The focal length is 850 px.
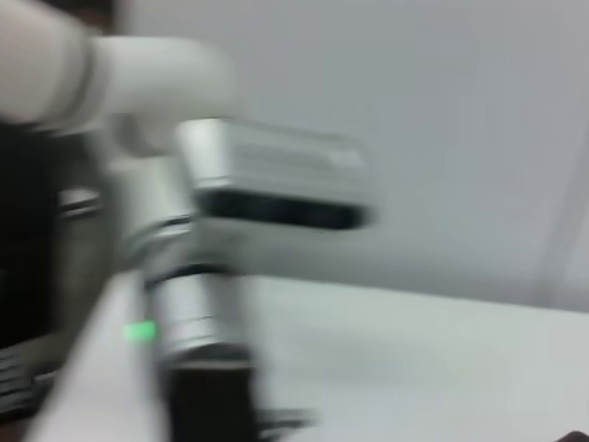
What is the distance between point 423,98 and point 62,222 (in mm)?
326

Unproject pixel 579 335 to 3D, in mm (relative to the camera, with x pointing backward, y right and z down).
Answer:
(-706, 239, 96)

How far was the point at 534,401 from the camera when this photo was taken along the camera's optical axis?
63.2 centimetres

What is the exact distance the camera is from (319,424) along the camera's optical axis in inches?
23.54

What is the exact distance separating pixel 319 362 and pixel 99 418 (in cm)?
16.8

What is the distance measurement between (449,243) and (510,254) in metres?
0.054

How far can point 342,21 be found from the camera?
2.199 ft

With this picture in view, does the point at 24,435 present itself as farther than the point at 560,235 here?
Yes

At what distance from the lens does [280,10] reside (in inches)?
26.60

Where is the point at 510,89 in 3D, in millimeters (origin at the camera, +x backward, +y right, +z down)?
(-669, 169, -103)

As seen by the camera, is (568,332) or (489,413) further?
(568,332)

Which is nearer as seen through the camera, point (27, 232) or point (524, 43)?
point (524, 43)

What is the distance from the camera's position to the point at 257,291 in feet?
2.404

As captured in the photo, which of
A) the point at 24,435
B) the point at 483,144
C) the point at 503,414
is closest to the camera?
the point at 503,414

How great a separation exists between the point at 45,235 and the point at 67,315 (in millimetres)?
109

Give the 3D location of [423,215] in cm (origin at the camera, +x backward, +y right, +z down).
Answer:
(-74.0, 11.2, -0.5)

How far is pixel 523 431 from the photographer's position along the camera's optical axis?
1.980ft

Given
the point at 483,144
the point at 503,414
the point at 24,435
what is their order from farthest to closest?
the point at 24,435, the point at 483,144, the point at 503,414

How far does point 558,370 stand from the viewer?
665 millimetres

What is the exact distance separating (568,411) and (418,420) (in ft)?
0.379

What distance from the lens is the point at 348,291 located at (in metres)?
0.741

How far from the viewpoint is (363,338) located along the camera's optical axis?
2.245 feet

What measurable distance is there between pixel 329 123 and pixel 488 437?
283 millimetres
